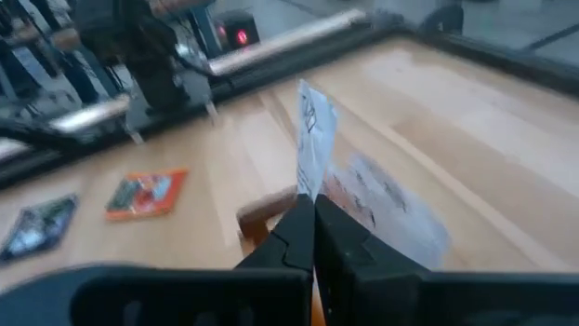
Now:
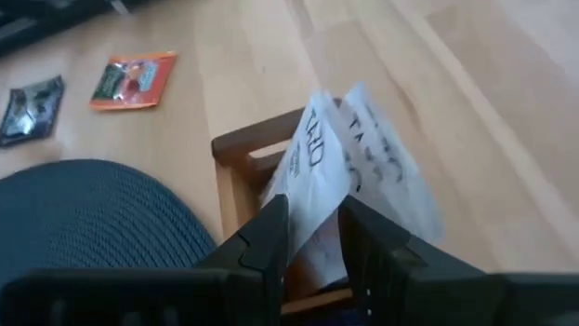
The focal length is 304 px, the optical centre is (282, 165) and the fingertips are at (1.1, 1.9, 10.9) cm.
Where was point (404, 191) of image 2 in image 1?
[413, 218]
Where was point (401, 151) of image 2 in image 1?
[402, 190]
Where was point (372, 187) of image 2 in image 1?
[384, 219]
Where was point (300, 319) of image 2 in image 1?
out of view
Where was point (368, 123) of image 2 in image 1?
[368, 175]
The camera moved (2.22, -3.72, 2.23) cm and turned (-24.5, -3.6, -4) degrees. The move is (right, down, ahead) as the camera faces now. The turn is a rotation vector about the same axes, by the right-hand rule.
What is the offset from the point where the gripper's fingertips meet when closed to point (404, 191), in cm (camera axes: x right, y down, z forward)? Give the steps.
Same point in image 1: (413, 218)
Lens distortion: small
Corrected for the turn = (413, 218) rotated by (24.5, 3.6, 4) degrees = (439, 96)
Shift in y = 96 - 191 = -95 px
Pixels from centre = 96 - 165 = -69 px
Depth = (focal length * move down - pixels from centre * move ahead) / shift = (304 * (-3.72) - (-69) * 2.23) / (-95) = (-1130.88 - (-153.87)) / (-95) = -977.01 / (-95) = 10.3 cm
Right of the camera = (x - centre x) * depth / focal length = (404 - 282) * 10.3 / 304 = 4.1 cm
Down from the camera = (y - centre y) * depth / focal length = (191 - 165) * 10.3 / 304 = 0.9 cm
From the fingertips = (right, down, depth) - fingertips = (4.1, 0.9, 10.3) - (1.1, 1.9, 10.9) = (3.0, -1.0, -0.6) cm
Between the fingers? maybe
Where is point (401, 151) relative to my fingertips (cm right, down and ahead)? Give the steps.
Same point in image 1: (402, 190)
Lens distortion: small
Corrected for the turn = (402, 190) rotated by (24.5, 3.6, 4) degrees = (435, 65)
Shift in y = 65 - 151 = -86 px
Pixels from centre = 65 - 165 = -100 px
Depth = (focal length * move down - pixels from centre * move ahead) / shift = (304 * (-3.72) - (-100) * 2.23) / (-86) = (-1130.88 - (-223)) / (-86) = -907.88 / (-86) = 10.6 cm
Right of the camera = (x - centre x) * depth / focal length = (401 - 282) * 10.6 / 304 = 4.1 cm
Down from the camera = (y - centre y) * depth / focal length = (151 - 165) * 10.6 / 304 = -0.5 cm
From the fingertips = (right, down, depth) - fingertips = (4.1, -0.5, 10.6) - (1.1, 1.9, 10.9) = (3.0, -2.4, -0.3) cm
Between the fingers? no
